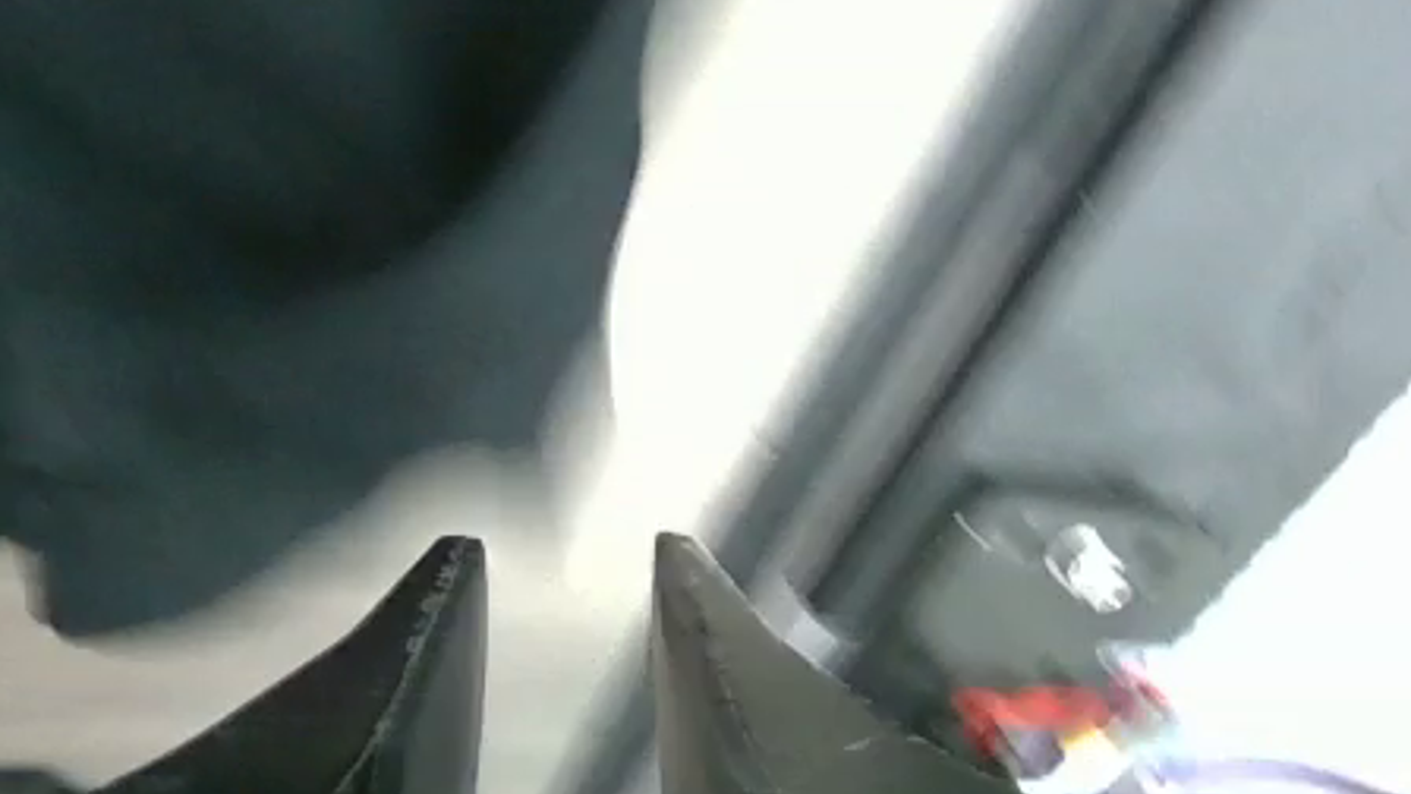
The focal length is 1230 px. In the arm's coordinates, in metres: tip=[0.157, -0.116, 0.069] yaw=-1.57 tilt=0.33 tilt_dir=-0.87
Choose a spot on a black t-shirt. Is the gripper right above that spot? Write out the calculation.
Black t-shirt: at (89, 70)
Where the gripper would land: (471, 304)
Error right in the picture ≈ -0.048 m
Error up in the picture ≈ 0.046 m
Picture right, in the arm's axes = (cos(yaw), sin(yaw)) = (cos(-1.57), sin(-1.57)) = (0.001, -1.000)
Picture up, in the arm's axes = (-sin(yaw), cos(yaw)) = (1.000, 0.001)
Move = error right * picture right + error up * picture up = -0.048 * (0.001, -1.000) + 0.046 * (1.000, 0.001) = (0.046, 0.048) m
Goal = tip + move = (0.157, -0.116) + (0.046, 0.048) = (0.203, -0.068) m
Distance to move = sqrt(0.046^2 + 0.048^2) = 0.066 m
Lined up (within 0.02 m)? 0.066 >= 0.02, so no
